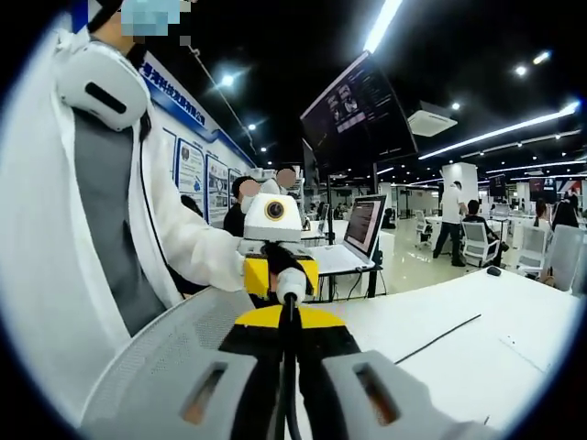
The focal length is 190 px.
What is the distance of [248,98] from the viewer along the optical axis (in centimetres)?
252.0

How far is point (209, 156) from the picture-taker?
263.9cm

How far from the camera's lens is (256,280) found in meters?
0.154

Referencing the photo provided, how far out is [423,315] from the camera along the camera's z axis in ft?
1.530

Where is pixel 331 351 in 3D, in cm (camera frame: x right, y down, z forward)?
(1.5, 5.2, 6.3)

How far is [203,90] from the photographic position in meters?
1.996

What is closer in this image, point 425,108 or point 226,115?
point 425,108

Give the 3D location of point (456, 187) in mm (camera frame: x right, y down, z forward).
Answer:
(2910, -603, 2507)

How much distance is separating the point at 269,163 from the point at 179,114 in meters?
3.465

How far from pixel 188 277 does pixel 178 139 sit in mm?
2110

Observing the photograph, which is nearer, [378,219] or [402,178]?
[378,219]

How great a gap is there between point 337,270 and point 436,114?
3.247m

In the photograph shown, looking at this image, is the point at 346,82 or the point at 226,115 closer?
the point at 346,82

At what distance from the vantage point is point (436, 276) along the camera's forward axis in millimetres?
2283

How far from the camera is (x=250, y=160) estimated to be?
15.854ft

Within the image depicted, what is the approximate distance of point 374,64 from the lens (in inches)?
15.95

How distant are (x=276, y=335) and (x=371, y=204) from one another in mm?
705
